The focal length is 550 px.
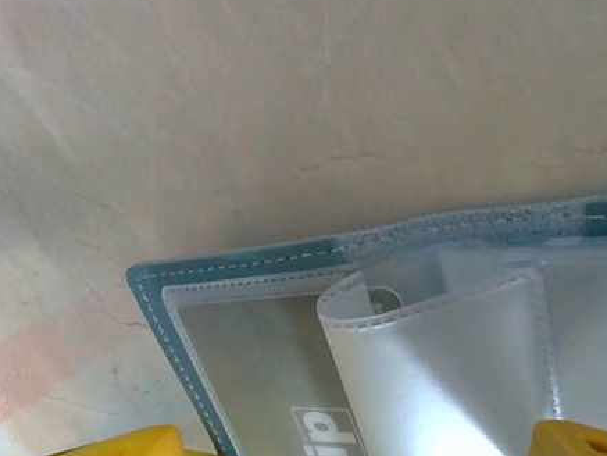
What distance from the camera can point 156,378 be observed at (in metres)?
0.182

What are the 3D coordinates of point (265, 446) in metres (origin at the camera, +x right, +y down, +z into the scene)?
(-0.009, 0.052, 0.130)

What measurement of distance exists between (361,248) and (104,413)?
0.168 metres

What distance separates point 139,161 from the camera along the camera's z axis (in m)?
0.140

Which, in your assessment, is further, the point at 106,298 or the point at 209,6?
the point at 106,298

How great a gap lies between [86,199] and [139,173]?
0.097 ft

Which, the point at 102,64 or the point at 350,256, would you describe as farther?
the point at 102,64

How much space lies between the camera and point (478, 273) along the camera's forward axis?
0.085m

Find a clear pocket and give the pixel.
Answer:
(436, 387)

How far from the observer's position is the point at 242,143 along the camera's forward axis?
11.6 cm

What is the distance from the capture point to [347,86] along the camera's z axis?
0.315 ft

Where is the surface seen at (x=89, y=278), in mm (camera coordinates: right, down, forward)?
(-68, 16, 180)

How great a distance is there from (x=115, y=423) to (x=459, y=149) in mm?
186

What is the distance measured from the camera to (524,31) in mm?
75

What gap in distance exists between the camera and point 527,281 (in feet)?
0.269

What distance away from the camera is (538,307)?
84 millimetres

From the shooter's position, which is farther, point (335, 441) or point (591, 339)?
point (335, 441)
